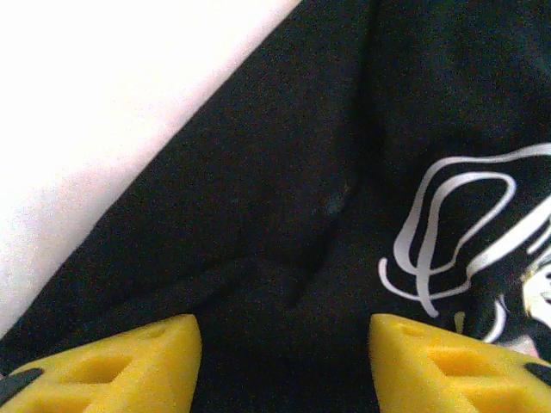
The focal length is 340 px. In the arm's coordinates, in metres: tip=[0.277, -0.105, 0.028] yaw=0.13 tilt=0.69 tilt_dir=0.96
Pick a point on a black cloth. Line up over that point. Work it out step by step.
Black cloth: pixel (264, 225)
Spot straight below the gripper: (266, 322)
Gap right in the image: about 0.002 m
Gap up in the image: about 0.029 m
Image right, in the arm's axes = (cos(yaw), sin(yaw)) = (cos(0.13), sin(0.13)) = (0.992, 0.130)
Image up, in the arm's axes = (-sin(yaw), cos(yaw)) = (-0.130, 0.992)
Move = gap right * image right + gap up * image up = 0.002 * (0.992, 0.130) + 0.029 * (-0.130, 0.992) = (-0.002, 0.029) m
Goal = tip + move = (0.277, -0.105) + (-0.002, 0.029) = (0.275, -0.076) m
Distance to move = sqrt((-0.002)^2 + 0.029^2) = 0.029 m
Lined up before the move (within 0.02 m)? 0.029 >= 0.02, so no
